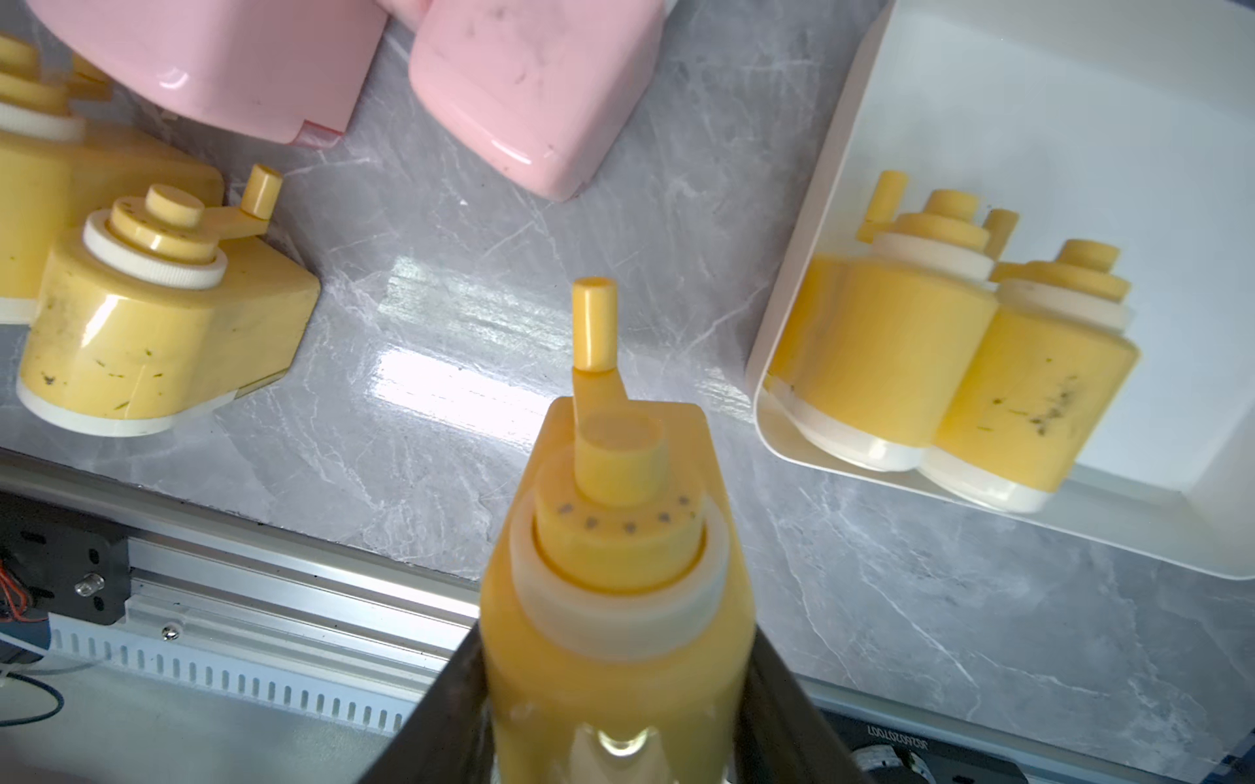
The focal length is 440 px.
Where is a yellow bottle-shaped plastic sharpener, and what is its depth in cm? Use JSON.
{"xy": [616, 602], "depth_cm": 6.1}
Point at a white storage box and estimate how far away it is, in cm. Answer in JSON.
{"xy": [1078, 110], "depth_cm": 18.7}
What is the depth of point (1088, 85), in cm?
18.4
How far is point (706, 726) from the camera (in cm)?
6.4
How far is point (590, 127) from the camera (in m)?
0.13
